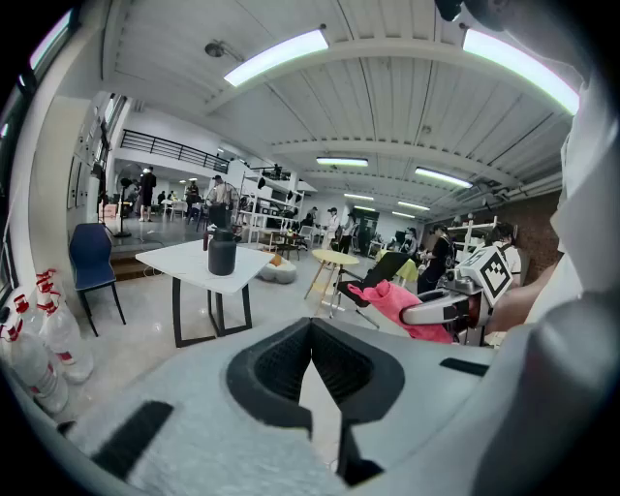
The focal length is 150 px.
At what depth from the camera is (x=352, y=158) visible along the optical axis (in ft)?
9.151

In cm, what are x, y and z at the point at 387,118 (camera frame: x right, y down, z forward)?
(119.3, -197.9, 166.7)

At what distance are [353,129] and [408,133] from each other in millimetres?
975

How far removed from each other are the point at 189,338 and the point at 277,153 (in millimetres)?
4171

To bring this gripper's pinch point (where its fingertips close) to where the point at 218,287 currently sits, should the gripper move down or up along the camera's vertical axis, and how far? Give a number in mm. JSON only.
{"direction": "down", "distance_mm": 117}

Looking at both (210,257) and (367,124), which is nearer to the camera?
(210,257)

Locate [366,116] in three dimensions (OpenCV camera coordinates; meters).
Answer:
(0.895, -2.046, 1.762)

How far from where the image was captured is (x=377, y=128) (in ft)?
6.452

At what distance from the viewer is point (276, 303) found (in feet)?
5.819

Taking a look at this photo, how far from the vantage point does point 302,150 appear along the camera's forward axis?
3.156 meters

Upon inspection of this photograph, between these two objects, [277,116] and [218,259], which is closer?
[218,259]

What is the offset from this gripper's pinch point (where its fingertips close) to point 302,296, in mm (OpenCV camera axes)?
(-111, 690, 1976)

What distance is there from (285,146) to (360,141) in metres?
1.881

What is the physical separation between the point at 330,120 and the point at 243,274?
280.7 centimetres

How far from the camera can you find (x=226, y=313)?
134.1cm

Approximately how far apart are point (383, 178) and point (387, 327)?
420.3cm

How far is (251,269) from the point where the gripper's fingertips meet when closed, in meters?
0.770

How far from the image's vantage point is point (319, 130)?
245.9 centimetres

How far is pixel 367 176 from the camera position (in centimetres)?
427.0

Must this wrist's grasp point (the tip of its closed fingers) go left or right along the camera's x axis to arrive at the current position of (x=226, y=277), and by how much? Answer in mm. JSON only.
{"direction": "left", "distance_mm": 407}

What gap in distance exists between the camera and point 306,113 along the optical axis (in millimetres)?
2005

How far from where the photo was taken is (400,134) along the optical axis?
6.241 feet

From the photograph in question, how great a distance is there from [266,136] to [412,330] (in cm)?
408.5

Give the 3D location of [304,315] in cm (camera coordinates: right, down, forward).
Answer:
(-6.0, 82.9, 166.2)

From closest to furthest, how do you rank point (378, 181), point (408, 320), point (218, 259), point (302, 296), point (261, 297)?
point (408, 320) → point (218, 259) → point (261, 297) → point (302, 296) → point (378, 181)

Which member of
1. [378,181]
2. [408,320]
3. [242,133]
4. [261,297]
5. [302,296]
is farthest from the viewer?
[378,181]

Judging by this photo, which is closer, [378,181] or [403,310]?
[403,310]
